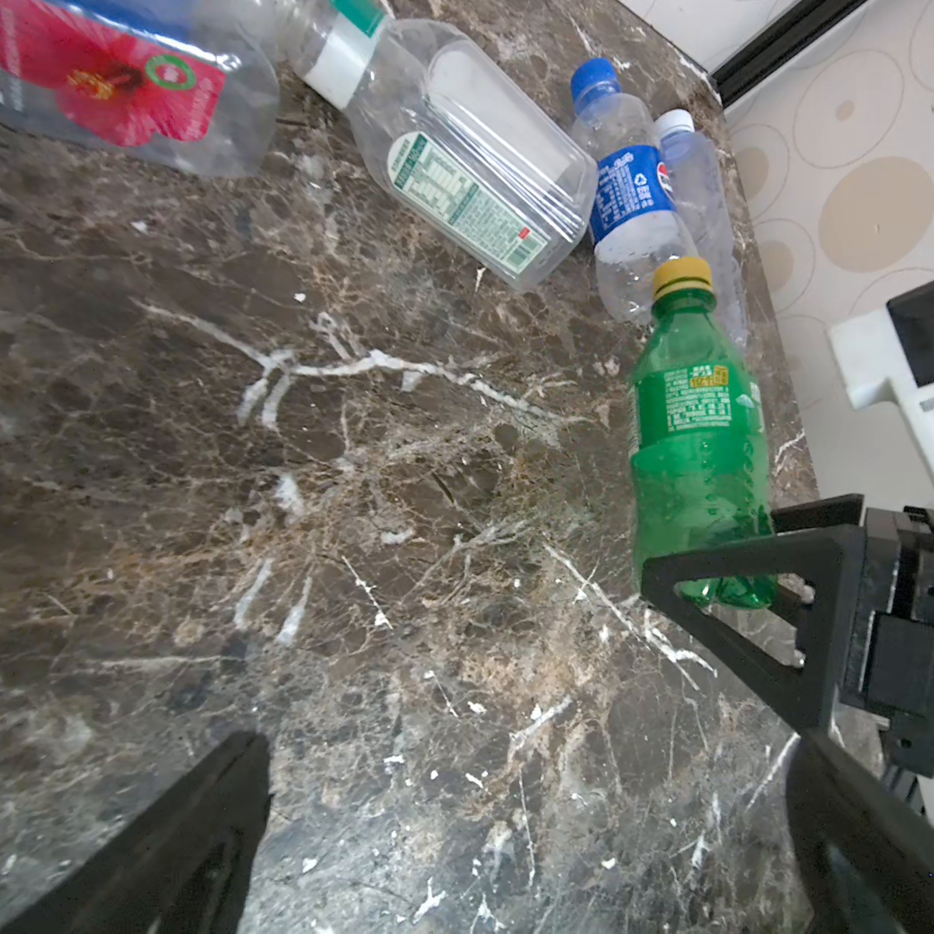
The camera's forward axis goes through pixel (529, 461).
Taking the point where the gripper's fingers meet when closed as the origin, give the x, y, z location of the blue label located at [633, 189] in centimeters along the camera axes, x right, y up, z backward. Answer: (6.5, 20.7, -22.0)
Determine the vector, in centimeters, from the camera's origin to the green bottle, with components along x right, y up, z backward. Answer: (7.2, -0.4, -21.7)
